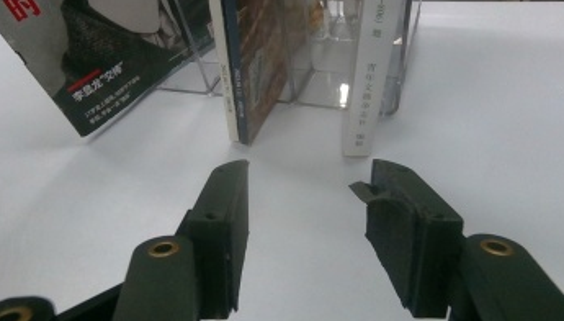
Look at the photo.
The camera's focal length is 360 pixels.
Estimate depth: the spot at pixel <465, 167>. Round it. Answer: 22cm
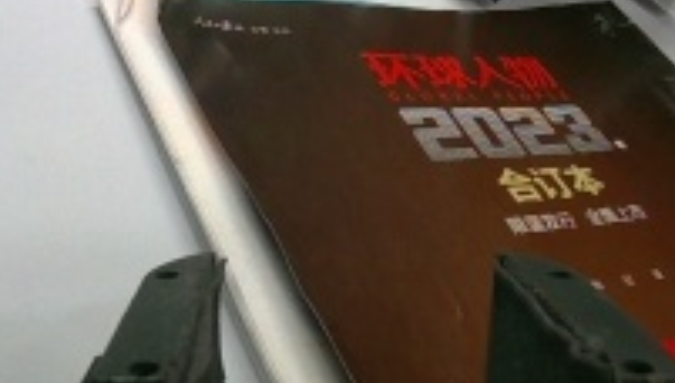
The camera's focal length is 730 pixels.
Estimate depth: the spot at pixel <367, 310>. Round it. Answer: 16cm
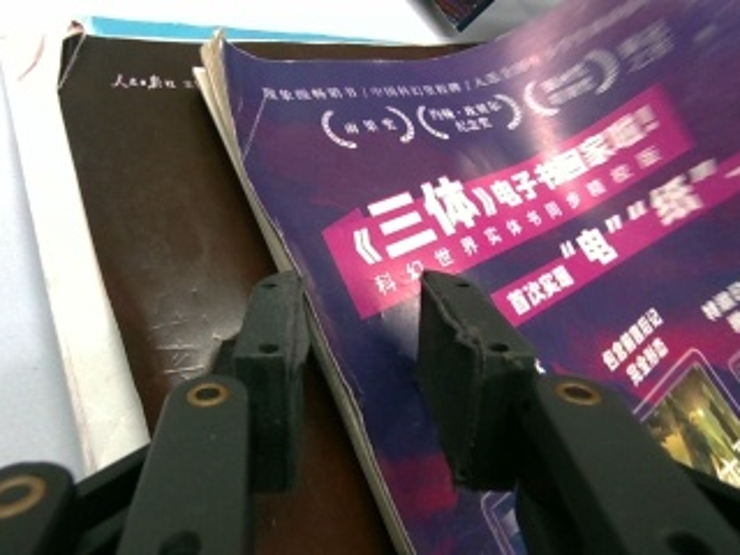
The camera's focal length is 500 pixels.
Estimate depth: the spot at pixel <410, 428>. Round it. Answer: 9cm
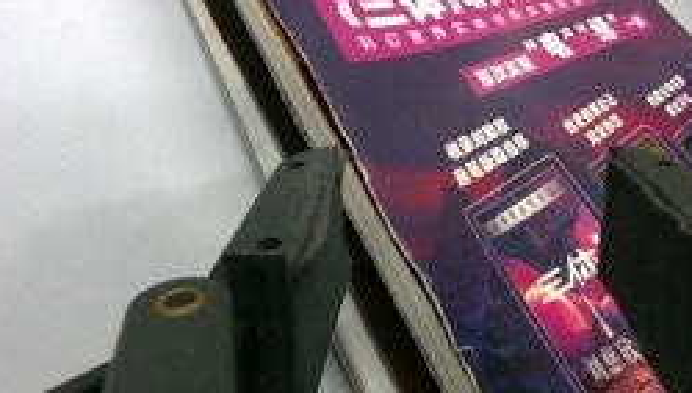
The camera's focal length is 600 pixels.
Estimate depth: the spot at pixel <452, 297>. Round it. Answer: 12cm
